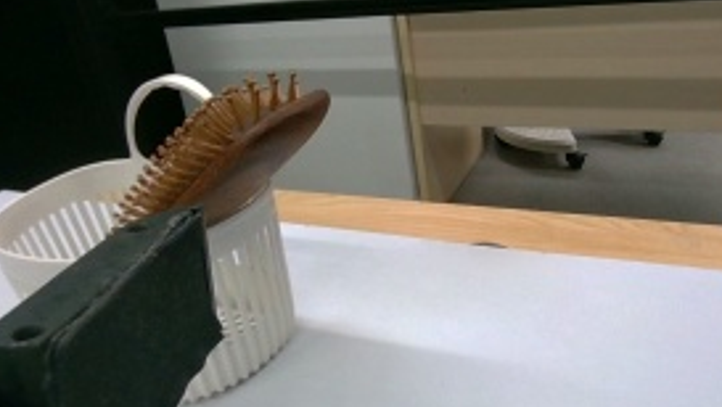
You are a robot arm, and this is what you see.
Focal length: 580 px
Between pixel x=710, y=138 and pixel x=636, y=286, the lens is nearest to pixel x=636, y=286.
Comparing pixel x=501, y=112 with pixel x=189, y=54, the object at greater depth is pixel x=189, y=54.
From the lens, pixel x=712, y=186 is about 1.6 metres away.
